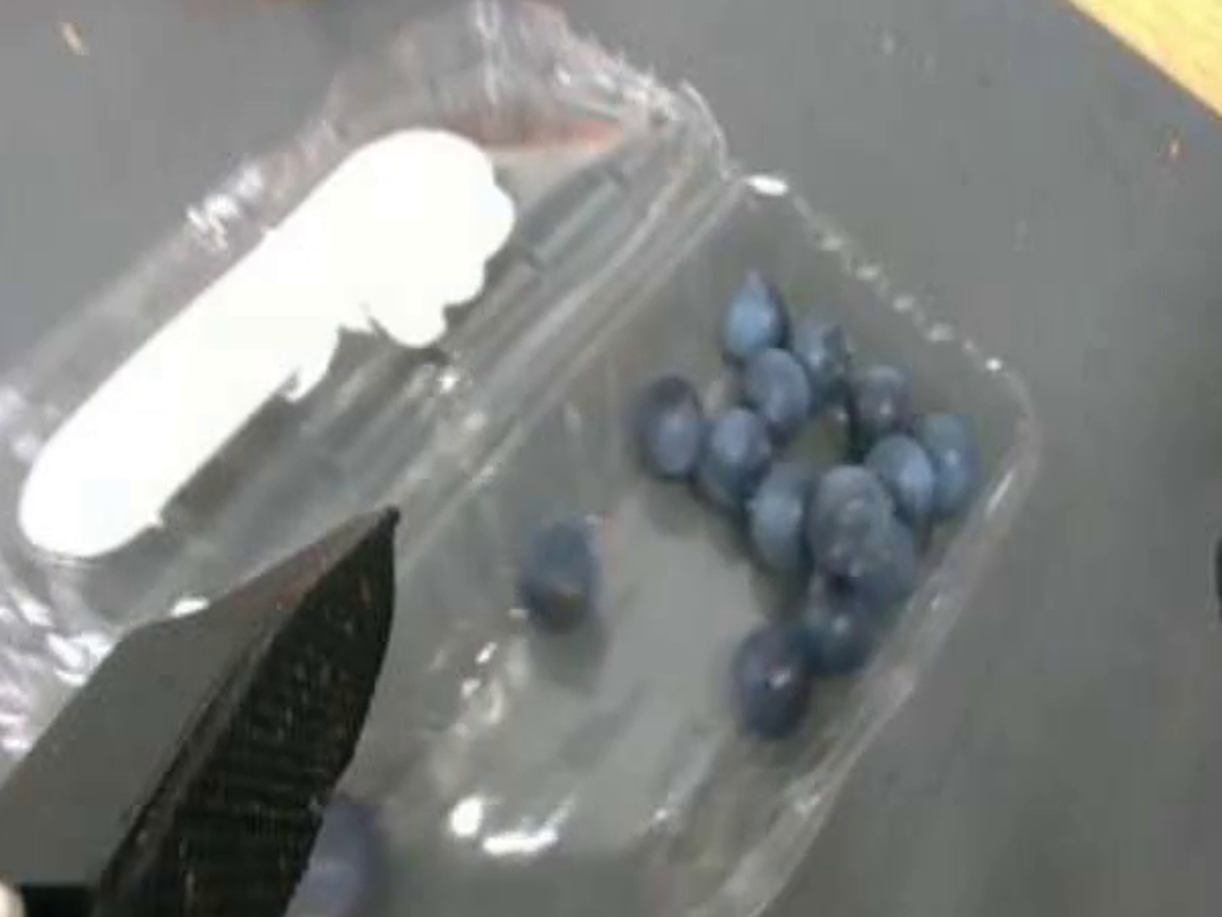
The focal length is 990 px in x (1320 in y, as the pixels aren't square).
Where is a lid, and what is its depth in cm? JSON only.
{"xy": [267, 353], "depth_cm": 23.1}
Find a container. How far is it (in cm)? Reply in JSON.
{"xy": [719, 581], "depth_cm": 25.5}
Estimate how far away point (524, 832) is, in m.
0.221
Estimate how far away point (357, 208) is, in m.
0.252
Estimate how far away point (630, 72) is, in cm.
32.8
